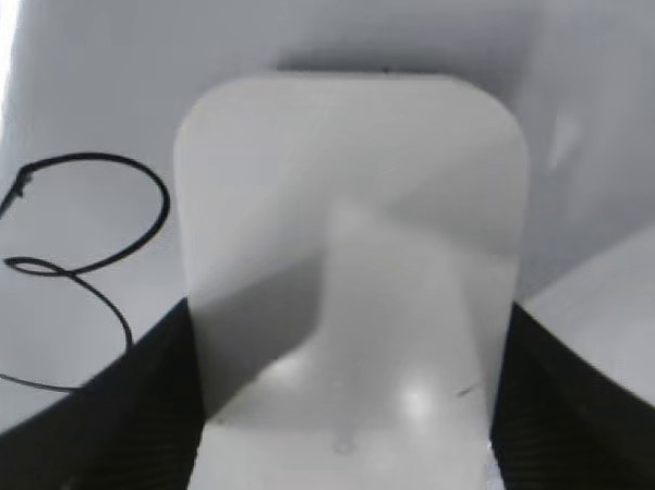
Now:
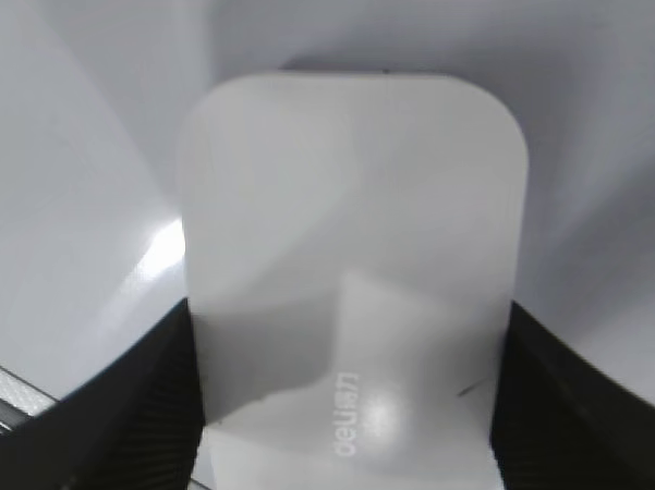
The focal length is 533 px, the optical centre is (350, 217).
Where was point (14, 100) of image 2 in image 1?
out of view
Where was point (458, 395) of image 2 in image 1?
moved
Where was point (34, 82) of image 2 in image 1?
out of view
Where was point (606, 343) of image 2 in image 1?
[138, 332]
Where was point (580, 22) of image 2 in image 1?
out of view
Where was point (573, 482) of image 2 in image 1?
on the gripper
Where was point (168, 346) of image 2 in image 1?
on the gripper
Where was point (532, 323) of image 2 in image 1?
on the gripper
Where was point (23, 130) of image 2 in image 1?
out of view
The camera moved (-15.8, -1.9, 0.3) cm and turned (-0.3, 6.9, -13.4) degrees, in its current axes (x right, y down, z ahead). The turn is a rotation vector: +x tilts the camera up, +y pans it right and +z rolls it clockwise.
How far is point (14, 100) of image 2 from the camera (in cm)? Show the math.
Match in image 1: out of view, so can't triangulate
Depth ≈ 13.5 cm
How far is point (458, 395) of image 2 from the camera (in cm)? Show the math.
Match in image 1: it moved, so can't triangulate
Depth ≈ 10.6 cm
